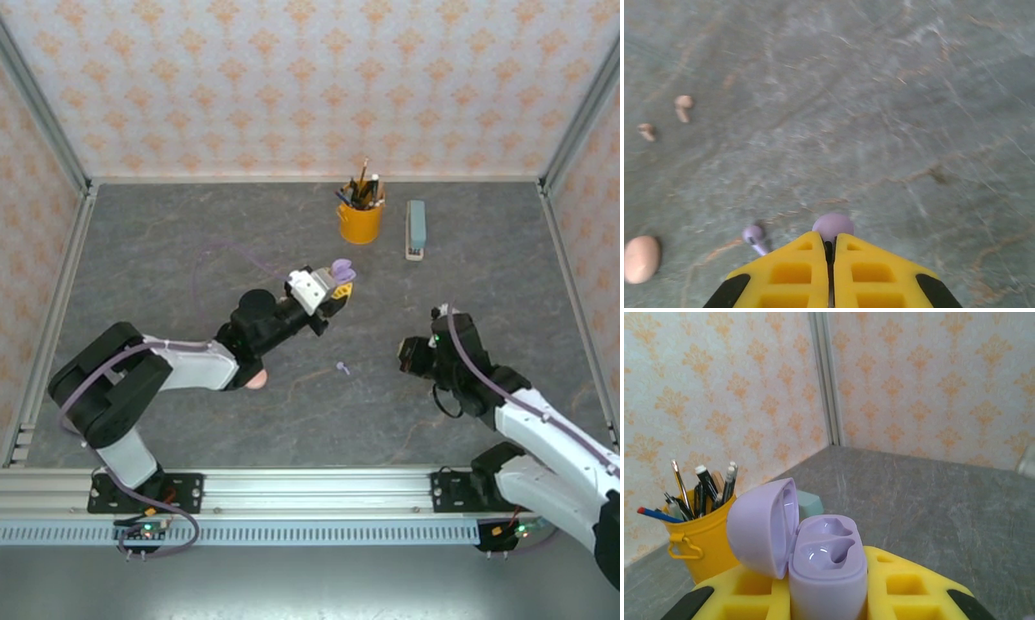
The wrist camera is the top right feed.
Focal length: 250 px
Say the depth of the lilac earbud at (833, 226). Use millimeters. 89 millimeters
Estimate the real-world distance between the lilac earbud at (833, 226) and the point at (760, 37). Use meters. 0.239 meters
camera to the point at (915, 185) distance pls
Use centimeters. 15.8 centimeters
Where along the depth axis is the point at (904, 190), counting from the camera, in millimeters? 161 millimeters
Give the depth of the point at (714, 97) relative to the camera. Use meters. 0.284 meters
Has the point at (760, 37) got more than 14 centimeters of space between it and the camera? yes
